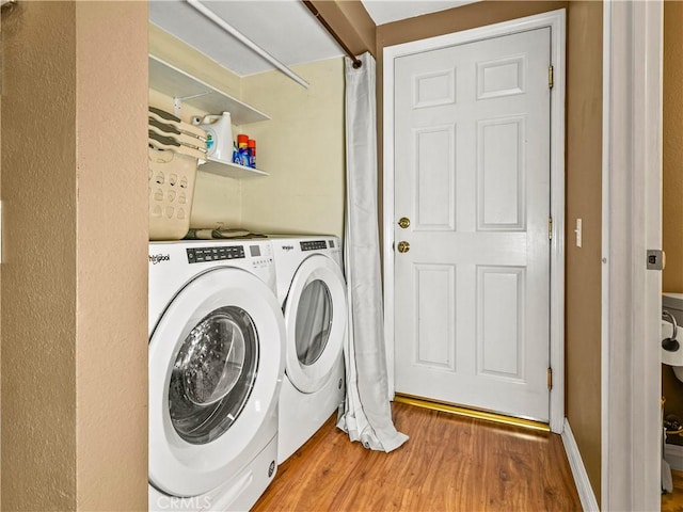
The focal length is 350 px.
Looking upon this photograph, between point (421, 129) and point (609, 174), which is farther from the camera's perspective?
point (421, 129)

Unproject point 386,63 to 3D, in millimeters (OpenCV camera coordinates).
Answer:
(269, -1141, 2102)

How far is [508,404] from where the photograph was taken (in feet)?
6.31

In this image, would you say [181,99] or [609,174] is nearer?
[609,174]

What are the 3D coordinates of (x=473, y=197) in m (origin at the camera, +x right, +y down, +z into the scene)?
(0.73, -0.32, 1.96)

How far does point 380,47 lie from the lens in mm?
2125

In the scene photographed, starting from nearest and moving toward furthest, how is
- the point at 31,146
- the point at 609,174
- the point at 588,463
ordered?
1. the point at 31,146
2. the point at 609,174
3. the point at 588,463

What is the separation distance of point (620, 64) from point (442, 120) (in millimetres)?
1057

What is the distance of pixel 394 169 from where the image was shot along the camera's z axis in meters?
2.12

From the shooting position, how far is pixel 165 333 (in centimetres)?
92

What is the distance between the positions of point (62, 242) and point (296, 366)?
3.40 feet

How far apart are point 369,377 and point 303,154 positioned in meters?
1.39

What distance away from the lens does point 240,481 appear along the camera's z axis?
1.22 m

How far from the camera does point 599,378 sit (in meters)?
1.16

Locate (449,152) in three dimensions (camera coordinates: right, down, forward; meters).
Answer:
(0.61, -0.59, 2.00)

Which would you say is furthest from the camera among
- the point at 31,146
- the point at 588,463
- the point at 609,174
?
the point at 588,463

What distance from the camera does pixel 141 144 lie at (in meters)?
0.81

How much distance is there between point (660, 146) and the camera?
38.0 inches

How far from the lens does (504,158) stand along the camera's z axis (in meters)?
1.89

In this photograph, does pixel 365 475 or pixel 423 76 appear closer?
pixel 365 475

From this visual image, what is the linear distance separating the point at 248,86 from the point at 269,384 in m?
2.00

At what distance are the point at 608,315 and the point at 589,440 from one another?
0.56 metres

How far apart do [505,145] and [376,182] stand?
27.9 inches
